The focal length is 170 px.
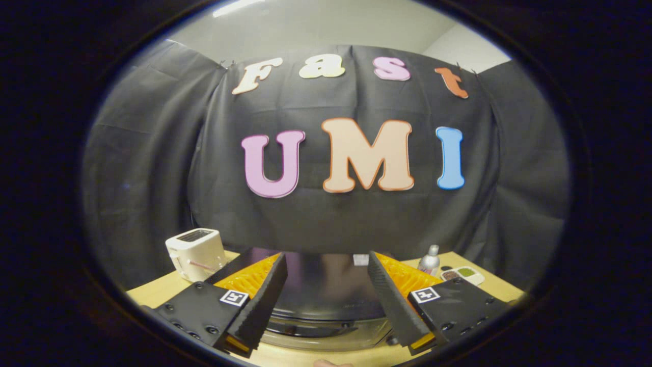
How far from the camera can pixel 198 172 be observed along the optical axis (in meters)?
0.651

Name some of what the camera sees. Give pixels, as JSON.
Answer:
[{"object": "dark toaster oven", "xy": [326, 300]}]

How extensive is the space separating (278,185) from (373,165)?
0.370 meters

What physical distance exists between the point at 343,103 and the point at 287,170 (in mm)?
384

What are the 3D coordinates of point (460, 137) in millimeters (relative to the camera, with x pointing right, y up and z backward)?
(588, 271, -544)

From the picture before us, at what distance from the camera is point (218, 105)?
0.651 m

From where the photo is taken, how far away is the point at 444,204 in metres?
0.583

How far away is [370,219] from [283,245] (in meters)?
0.381

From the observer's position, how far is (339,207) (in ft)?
1.997

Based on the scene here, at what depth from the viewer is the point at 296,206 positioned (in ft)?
2.054

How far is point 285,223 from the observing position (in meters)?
0.641

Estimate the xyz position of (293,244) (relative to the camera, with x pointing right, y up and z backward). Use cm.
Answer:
(-15.2, -25.8, -64.8)

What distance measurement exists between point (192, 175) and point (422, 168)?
1072mm

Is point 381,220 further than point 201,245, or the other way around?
point 381,220

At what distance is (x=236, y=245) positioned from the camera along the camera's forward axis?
0.678m

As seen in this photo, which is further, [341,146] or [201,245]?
[341,146]

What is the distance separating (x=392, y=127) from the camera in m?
0.569

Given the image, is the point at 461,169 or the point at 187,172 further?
the point at 187,172
